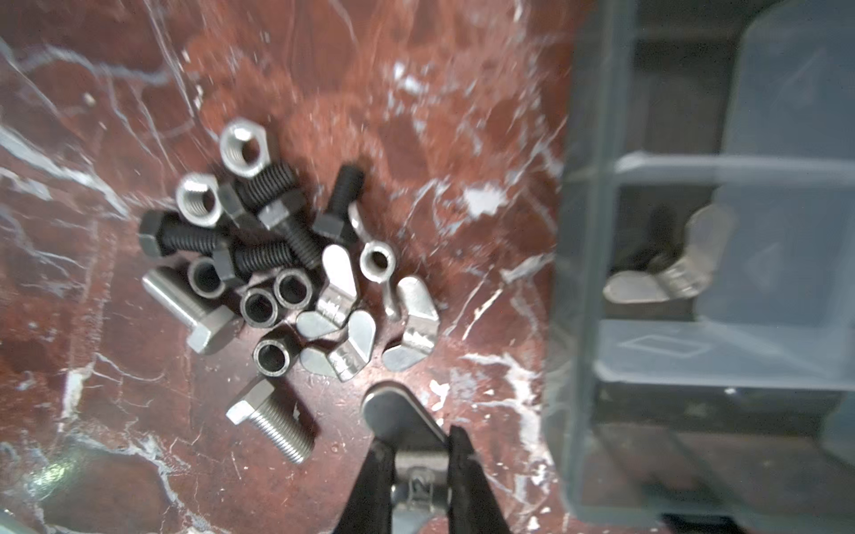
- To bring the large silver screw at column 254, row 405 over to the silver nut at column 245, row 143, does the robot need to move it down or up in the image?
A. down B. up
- B
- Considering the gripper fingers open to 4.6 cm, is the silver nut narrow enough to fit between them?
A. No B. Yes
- B
